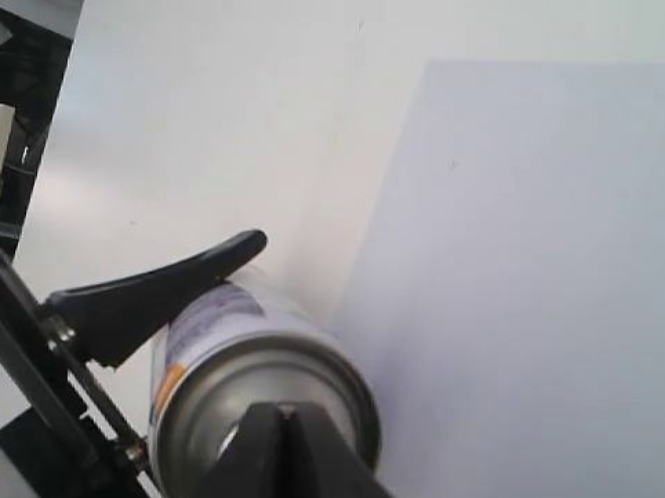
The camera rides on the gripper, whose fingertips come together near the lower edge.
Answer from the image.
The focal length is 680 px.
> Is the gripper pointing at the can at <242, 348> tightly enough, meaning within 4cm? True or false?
True
